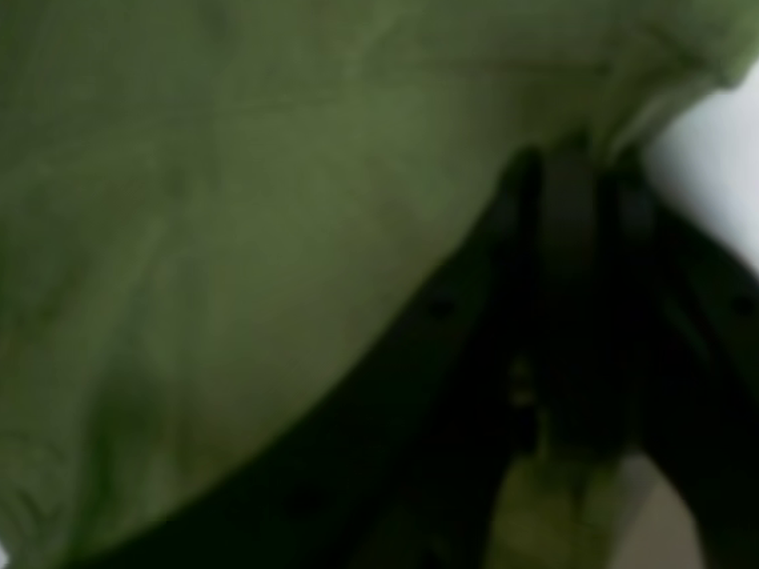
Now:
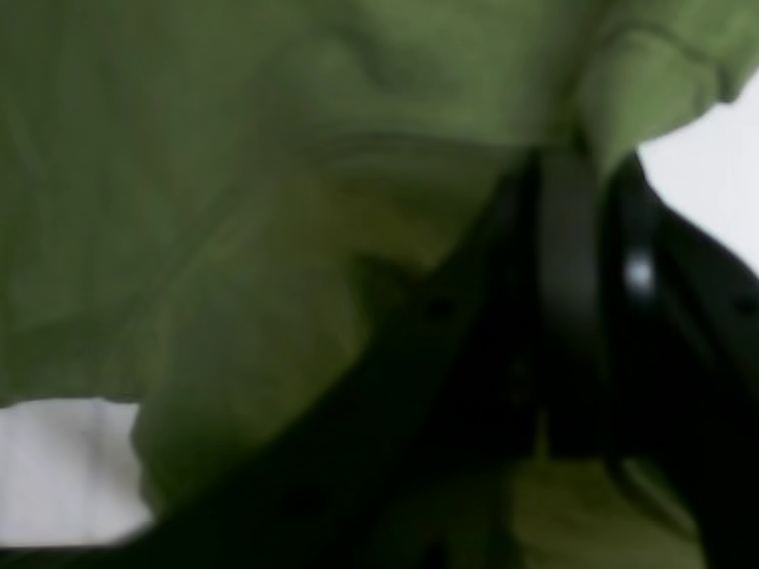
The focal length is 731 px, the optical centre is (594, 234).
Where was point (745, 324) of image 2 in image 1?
on the gripper
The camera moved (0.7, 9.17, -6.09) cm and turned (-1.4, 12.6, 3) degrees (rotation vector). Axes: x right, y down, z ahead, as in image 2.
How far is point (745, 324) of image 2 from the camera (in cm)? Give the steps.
Match in image 1: it moves with the camera, so can't triangulate
Depth ≈ 8.0 cm
